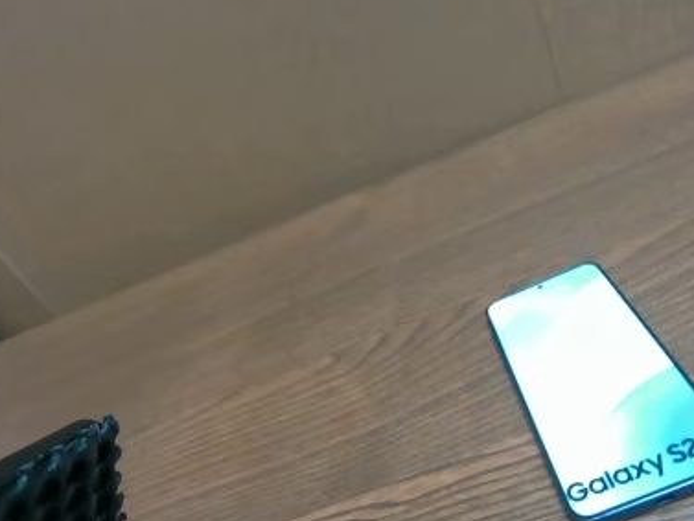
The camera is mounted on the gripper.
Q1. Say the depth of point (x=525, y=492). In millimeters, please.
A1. 265 millimeters or so.

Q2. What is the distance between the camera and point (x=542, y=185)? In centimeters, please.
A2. Estimated at 47.2 centimeters.

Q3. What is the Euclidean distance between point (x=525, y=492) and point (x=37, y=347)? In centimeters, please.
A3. That's roughly 57.3 centimeters.

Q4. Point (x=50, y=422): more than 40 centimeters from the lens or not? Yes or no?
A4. Yes.

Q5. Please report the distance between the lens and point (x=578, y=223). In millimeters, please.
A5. 407 millimeters or so.

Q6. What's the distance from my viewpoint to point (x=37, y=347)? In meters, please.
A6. It's roughly 0.668 meters from the lens.

